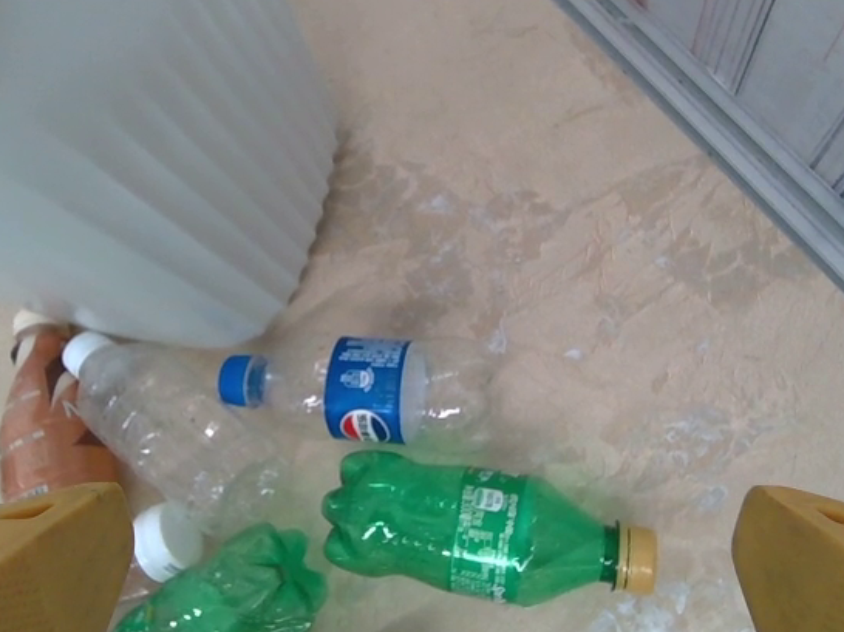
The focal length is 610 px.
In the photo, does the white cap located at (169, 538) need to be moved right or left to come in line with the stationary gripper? right
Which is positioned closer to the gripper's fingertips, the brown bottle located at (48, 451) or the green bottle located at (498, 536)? the green bottle
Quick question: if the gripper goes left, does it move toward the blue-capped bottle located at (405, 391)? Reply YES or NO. YES
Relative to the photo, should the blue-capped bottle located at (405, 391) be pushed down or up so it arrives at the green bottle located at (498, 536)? down
